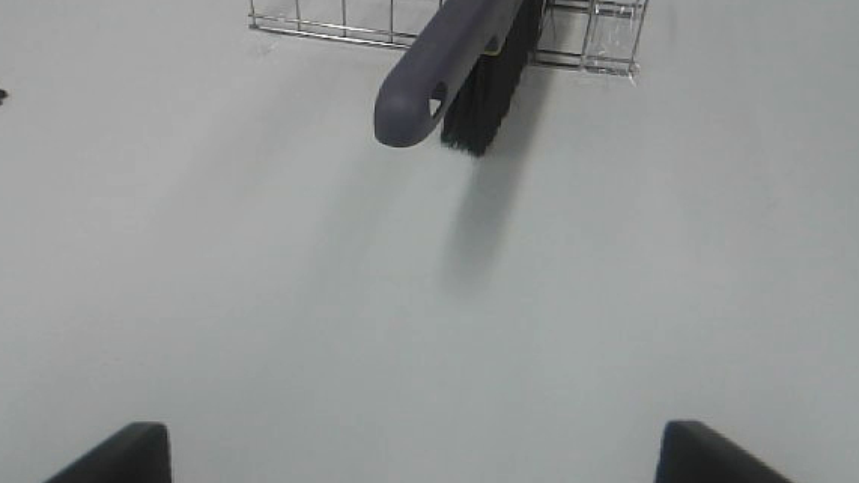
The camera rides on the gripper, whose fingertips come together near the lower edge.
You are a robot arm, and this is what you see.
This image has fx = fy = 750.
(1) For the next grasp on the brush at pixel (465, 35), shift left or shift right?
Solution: right
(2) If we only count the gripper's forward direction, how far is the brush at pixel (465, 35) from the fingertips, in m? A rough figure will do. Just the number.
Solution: 0.27
